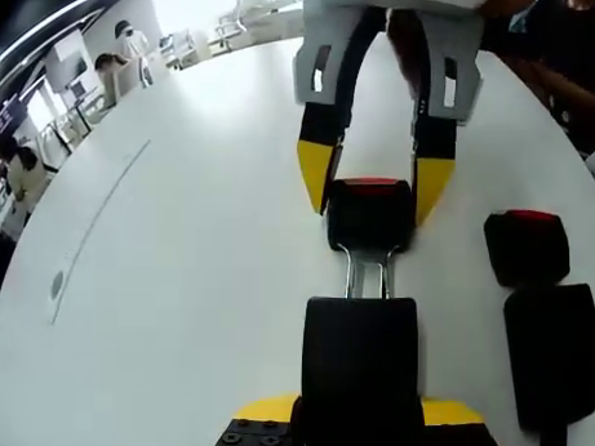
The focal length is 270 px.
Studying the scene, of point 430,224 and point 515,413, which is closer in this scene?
point 515,413

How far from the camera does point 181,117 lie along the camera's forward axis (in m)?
0.370

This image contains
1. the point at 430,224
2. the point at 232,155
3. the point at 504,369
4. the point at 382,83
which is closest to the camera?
the point at 504,369

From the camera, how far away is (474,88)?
109mm

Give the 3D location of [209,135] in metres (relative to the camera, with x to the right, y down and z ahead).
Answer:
(-0.104, -0.101, 0.295)

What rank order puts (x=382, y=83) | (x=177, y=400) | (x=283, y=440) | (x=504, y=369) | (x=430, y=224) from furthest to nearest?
(x=382, y=83) > (x=430, y=224) > (x=177, y=400) > (x=504, y=369) > (x=283, y=440)

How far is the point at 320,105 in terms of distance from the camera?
0.455 ft

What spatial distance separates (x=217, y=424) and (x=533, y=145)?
0.344 meters

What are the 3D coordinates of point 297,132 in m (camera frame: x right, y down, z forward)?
(-0.003, -0.087, 0.253)

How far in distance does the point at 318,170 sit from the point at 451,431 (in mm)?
141

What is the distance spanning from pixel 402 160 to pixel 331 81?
9.8cm

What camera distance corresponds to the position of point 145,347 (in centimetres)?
14.9

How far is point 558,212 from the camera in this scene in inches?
5.52

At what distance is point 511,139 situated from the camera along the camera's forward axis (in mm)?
198

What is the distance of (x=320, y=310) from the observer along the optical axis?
0.105 meters

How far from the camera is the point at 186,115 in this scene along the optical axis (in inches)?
14.59

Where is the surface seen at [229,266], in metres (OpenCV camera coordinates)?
(-0.045, 0.027, 0.173)

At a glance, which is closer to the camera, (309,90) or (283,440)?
(283,440)

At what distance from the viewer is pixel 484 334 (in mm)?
109

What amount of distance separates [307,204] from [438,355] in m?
0.127

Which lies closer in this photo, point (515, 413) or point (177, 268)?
point (515, 413)

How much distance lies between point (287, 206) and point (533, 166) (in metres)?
0.216

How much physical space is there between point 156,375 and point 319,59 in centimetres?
20.2
